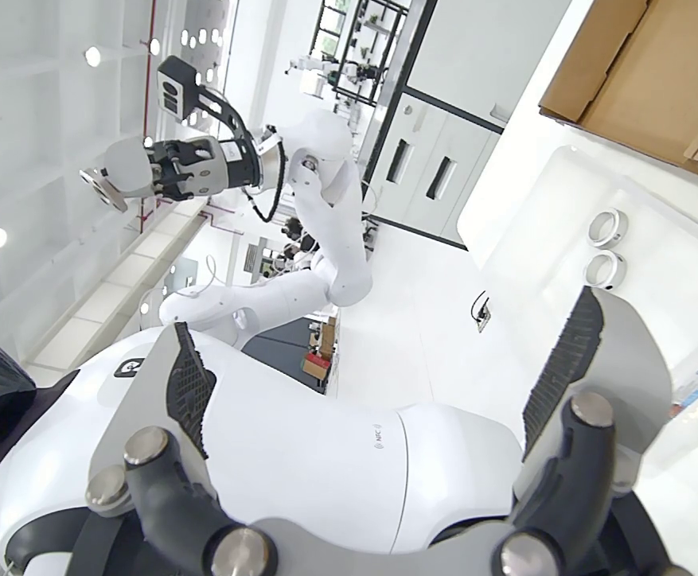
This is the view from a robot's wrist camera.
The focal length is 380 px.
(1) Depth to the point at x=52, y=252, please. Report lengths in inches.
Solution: Maybe 221.9 in.
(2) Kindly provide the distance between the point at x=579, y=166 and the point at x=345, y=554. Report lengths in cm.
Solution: Just about 56.0 cm.
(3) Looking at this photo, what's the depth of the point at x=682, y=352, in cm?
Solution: 30.7 cm or so.
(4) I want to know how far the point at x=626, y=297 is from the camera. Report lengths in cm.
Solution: That's 38.2 cm.
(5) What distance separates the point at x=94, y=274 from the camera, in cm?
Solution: The camera is 653.3 cm from the point at x=94, y=274.
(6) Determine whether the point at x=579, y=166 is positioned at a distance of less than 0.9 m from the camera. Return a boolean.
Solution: true
